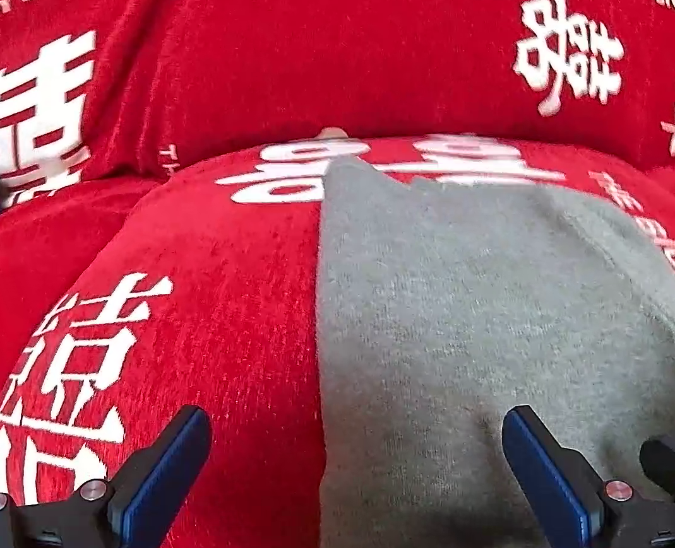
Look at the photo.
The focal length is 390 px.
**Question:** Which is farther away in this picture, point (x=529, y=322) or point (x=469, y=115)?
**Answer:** point (x=469, y=115)

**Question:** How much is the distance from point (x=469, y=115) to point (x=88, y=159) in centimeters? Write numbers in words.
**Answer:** fifty-seven centimetres

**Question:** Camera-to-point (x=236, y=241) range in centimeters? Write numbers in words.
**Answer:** thirty-one centimetres

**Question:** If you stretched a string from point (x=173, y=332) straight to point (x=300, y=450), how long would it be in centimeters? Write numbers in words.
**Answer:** twelve centimetres

